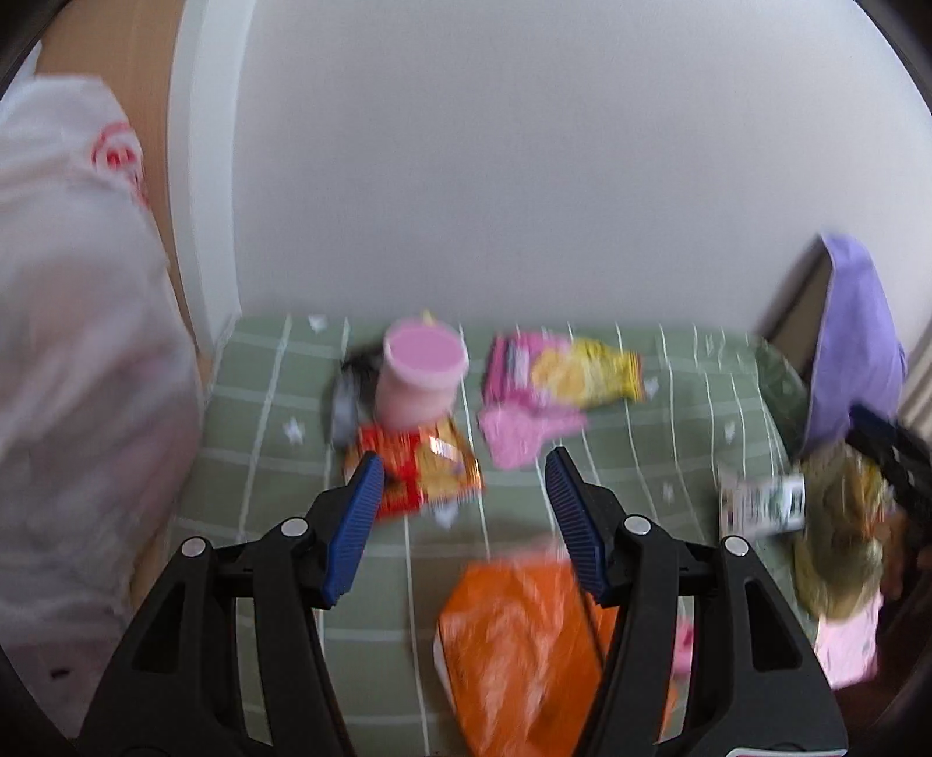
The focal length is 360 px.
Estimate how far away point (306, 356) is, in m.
0.252
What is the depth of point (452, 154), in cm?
20.2
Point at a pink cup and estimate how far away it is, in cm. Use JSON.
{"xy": [425, 366], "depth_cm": 19.3}
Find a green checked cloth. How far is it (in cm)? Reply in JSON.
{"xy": [726, 403], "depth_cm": 29.1}
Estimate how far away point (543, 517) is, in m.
0.221
